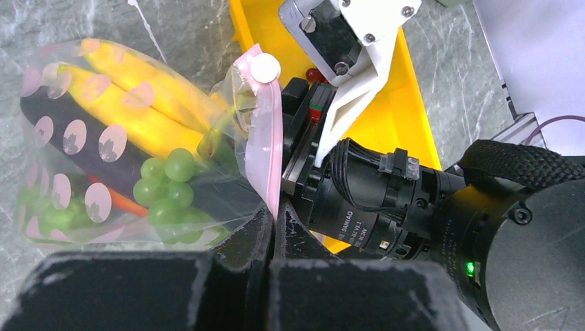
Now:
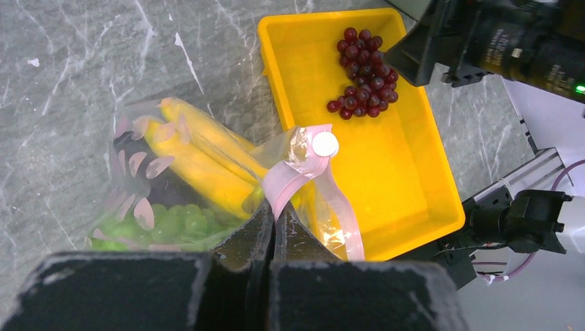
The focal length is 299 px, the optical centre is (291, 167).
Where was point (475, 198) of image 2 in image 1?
[455, 166]
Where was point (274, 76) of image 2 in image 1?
[246, 43]
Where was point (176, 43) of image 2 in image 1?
[130, 2]
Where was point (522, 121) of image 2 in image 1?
[504, 86]
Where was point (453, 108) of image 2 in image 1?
[437, 74]
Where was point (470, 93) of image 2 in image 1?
[454, 57]
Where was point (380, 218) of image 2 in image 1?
hidden
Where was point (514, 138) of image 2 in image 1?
[495, 104]
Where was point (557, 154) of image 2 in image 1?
[534, 119]
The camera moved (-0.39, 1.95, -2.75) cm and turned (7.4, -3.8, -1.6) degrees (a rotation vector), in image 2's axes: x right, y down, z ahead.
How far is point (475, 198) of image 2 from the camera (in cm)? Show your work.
Match in image 1: (455, 166)
Lens distortion: small
Without the rotation = (455, 166) rotated by (-7.4, 3.8, 1.6) degrees = (483, 211)
Shift in y = 211 - 198 = 13 px
Pixels from centre = 211 - 167 = 44 px
Depth = (focal length * move down - pixels from centre * move ahead) / shift = (299 * 1.95 - 44 * (-2.75)) / 13 = (583.05 - (-121)) / 13 = 704.05 / 13 = 54.2 cm
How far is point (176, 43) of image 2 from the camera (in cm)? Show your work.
Match in image 1: (130, 2)
Lens distortion: small
Without the rotation = (130, 2) rotated by (-7.4, 3.8, 1.6) degrees = (167, 50)
Shift in x = 167 - 176 = -9 px, too small to triangulate
Depth by eye ≈ 42.9 cm
